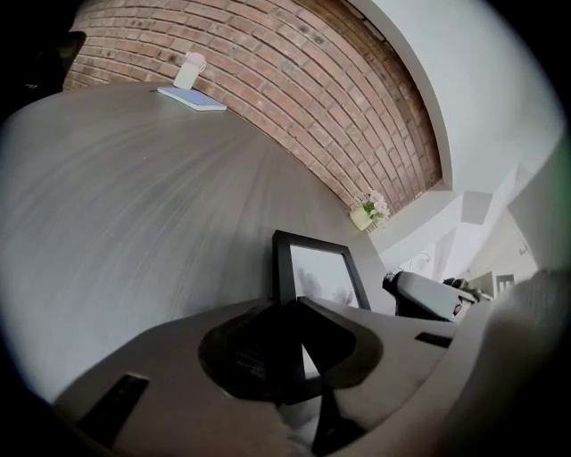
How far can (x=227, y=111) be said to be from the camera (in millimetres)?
382

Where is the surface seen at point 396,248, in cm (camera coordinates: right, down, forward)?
(76.2, 13.9, 77.1)

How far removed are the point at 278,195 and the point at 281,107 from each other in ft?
1.519

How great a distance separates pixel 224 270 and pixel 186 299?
3.4cm

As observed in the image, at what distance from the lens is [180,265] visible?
2.92 inches

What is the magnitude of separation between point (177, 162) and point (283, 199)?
166 millimetres

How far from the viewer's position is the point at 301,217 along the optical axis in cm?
23.7

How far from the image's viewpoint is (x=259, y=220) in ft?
0.511

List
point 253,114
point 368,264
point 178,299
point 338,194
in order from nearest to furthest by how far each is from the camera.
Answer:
point 178,299, point 368,264, point 253,114, point 338,194

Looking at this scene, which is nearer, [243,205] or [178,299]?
[178,299]

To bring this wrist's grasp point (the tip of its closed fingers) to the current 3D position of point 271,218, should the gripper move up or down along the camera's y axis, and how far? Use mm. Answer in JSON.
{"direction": "up", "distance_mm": 67}

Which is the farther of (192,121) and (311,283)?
(192,121)

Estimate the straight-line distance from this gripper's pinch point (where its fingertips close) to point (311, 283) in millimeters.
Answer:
24

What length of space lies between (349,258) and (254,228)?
12.0cm

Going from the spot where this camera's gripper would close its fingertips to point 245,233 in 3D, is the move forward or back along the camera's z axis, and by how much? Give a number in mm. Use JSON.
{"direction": "forward", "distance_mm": 21}

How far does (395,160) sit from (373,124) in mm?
246

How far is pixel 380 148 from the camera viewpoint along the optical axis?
20.76 inches

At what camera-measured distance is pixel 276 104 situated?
0.416m

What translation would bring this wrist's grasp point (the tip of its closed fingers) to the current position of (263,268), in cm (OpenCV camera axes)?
(-2.9, -1.7, 1.1)

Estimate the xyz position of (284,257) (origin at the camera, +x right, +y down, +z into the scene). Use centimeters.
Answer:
(-0.2, 2.9, 13.1)

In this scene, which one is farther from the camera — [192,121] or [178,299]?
[192,121]

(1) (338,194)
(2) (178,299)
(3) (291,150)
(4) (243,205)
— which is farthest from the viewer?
(1) (338,194)

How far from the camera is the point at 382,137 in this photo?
1.607 ft

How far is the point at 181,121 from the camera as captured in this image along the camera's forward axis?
16.1 cm

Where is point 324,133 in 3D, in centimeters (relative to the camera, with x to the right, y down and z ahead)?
(16.5, -41.1, 49.8)

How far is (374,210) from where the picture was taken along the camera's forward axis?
520 millimetres

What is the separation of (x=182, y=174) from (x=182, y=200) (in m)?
0.038
